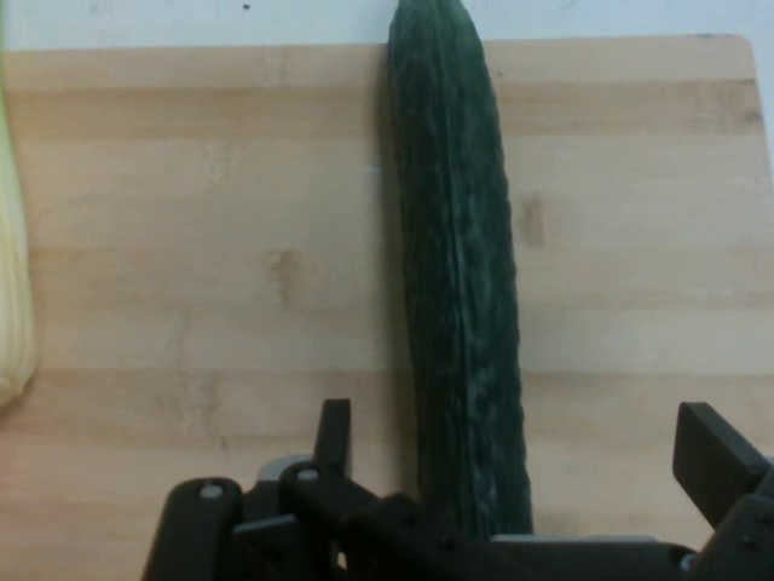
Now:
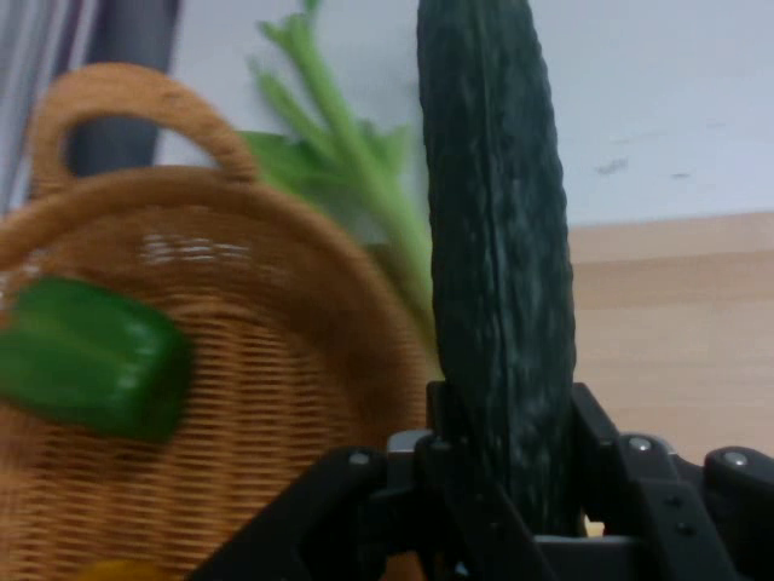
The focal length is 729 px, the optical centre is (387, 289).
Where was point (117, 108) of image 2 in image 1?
out of view
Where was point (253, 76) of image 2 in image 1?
out of view
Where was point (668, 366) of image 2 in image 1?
[146, 212]
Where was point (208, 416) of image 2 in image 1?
out of view
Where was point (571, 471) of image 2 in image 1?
moved
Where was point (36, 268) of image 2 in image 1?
out of view
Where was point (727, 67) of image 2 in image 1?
out of view
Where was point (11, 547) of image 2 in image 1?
out of view
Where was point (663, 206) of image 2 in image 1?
[194, 38]
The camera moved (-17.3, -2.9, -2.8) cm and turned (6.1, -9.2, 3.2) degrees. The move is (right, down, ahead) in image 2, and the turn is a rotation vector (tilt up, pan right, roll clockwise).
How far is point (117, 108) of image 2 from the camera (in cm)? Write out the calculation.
Same point in image 1: out of view, so can't triangulate
Depth by eye ≈ 30.4 cm
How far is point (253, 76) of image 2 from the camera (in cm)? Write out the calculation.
Same point in image 1: out of view, so can't triangulate
Depth by eye ≈ 44.4 cm
